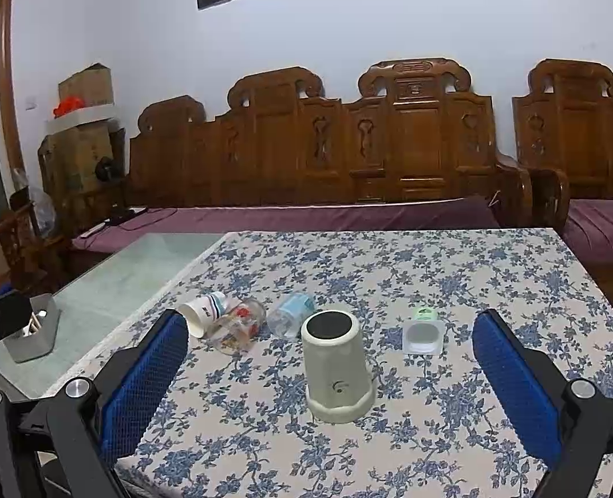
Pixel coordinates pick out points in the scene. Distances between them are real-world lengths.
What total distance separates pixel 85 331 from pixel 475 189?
1.538 meters

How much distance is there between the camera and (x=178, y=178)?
198.2 cm

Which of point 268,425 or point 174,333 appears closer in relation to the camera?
point 174,333

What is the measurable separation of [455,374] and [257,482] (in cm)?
31.1

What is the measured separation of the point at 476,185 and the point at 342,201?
2.079 ft

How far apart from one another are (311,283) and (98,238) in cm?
136.4

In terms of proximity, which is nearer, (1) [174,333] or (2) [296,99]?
(1) [174,333]

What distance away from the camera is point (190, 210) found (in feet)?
6.099

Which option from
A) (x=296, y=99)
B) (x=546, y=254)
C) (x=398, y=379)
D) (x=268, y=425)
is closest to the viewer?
(x=268, y=425)

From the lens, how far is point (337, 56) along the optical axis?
1.526 metres

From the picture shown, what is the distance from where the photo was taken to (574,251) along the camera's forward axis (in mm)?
873

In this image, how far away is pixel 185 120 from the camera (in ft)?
6.193

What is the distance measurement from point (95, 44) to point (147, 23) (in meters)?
0.586

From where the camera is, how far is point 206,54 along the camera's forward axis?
172.8cm

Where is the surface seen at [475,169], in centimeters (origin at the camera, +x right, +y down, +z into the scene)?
(75.5, -34.4, 141.5)

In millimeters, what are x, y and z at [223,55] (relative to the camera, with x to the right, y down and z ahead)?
(-478, -1054, 1705)

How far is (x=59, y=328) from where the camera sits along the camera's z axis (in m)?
0.690

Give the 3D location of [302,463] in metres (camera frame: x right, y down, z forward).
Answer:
(-0.009, 0.262, 0.371)

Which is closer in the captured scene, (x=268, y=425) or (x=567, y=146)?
(x=268, y=425)

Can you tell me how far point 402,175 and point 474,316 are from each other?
107.9cm

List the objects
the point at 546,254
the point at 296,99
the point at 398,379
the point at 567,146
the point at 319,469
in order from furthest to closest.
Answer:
the point at 296,99 > the point at 567,146 > the point at 546,254 > the point at 398,379 > the point at 319,469

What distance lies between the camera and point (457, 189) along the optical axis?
146.0 centimetres

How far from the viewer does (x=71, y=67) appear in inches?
78.57
